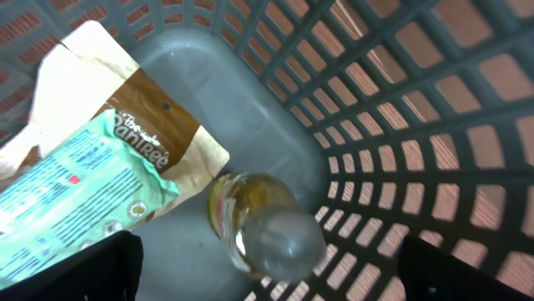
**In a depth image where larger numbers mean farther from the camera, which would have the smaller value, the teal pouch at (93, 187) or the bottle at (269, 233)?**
The bottle

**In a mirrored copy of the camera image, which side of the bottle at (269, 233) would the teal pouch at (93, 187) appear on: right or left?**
Right

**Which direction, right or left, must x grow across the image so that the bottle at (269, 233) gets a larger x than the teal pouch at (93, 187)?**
Right

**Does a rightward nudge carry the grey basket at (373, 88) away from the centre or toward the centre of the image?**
Away from the centre

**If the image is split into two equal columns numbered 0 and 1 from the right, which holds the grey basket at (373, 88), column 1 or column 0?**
Column 0

